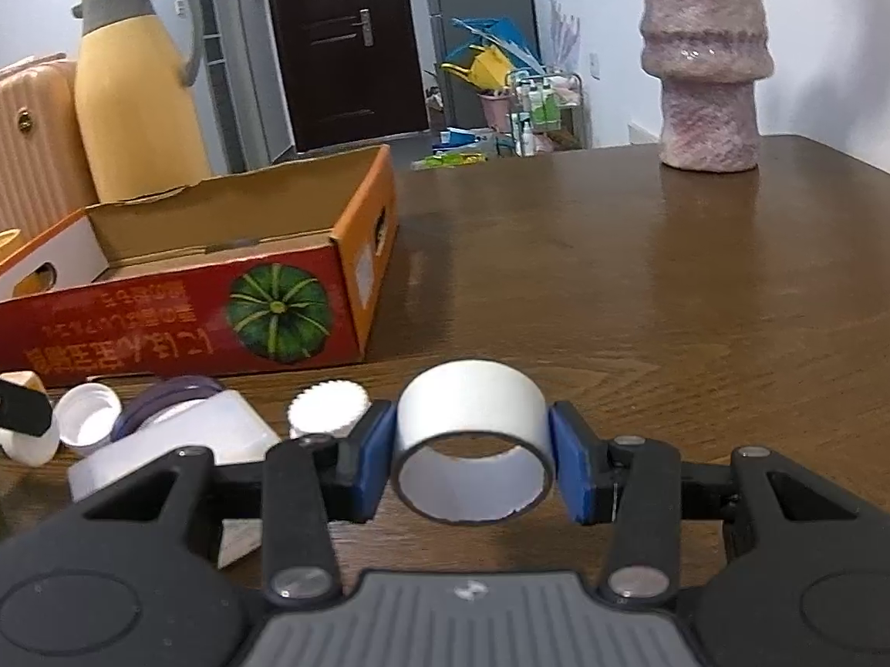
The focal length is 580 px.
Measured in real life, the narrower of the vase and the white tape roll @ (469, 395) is the white tape roll.
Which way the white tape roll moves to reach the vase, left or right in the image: right.
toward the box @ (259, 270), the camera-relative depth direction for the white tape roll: farther
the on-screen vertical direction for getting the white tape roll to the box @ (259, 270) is up
